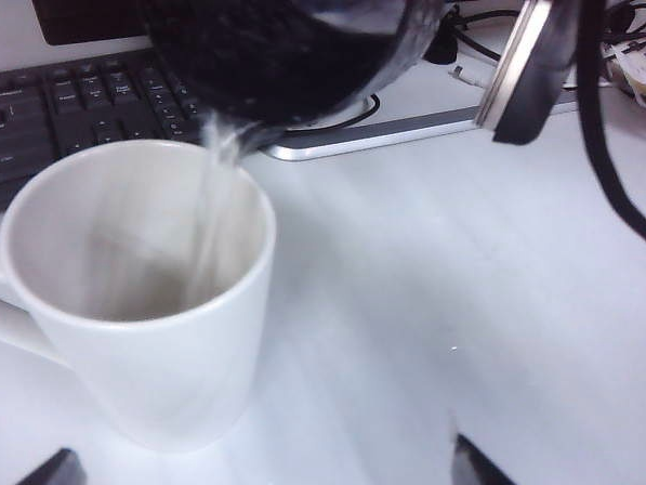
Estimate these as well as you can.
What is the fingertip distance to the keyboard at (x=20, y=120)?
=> Roughly 317 millimeters
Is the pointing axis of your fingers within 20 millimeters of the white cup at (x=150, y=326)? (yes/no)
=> No
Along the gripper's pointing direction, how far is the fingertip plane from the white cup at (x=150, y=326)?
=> Roughly 45 millimeters
